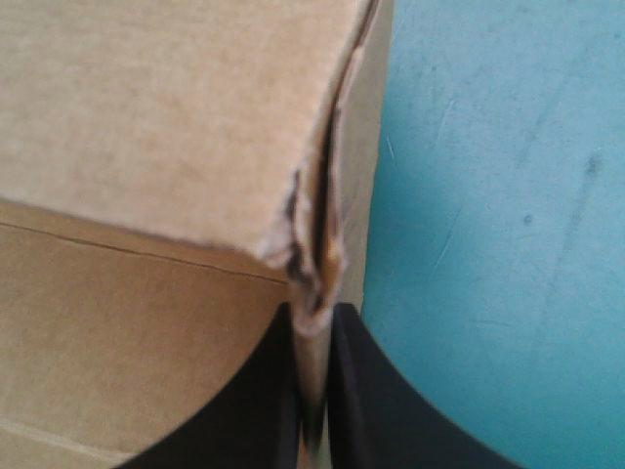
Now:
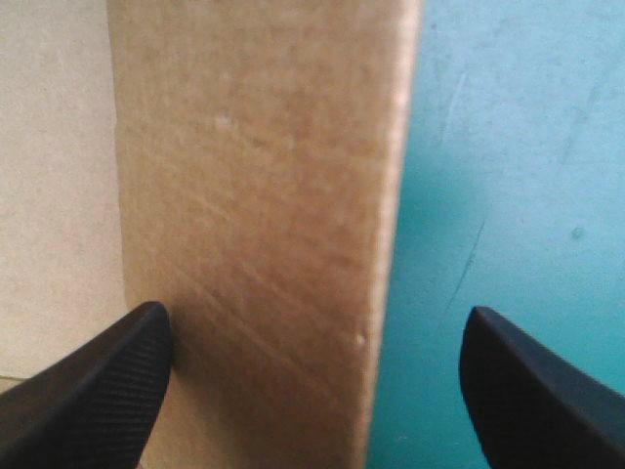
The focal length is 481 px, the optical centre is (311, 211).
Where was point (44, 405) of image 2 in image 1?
on the gripper
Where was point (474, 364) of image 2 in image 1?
on the gripper
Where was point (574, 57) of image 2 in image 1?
[527, 95]
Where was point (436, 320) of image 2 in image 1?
[422, 278]
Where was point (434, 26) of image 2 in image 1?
[433, 69]
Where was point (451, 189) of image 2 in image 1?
[439, 179]
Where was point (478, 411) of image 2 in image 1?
on the gripper
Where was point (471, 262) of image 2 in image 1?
[450, 235]
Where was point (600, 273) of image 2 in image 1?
[544, 251]
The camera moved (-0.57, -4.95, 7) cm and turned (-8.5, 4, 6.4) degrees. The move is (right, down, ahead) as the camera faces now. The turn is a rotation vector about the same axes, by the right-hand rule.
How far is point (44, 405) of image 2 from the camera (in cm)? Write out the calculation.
In image 1: it moves with the camera, so can't triangulate
Estimated depth ≈ 7.4 cm
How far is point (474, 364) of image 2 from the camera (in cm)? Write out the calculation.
In image 1: it moves with the camera, so can't triangulate
Estimated depth ≈ 11.3 cm
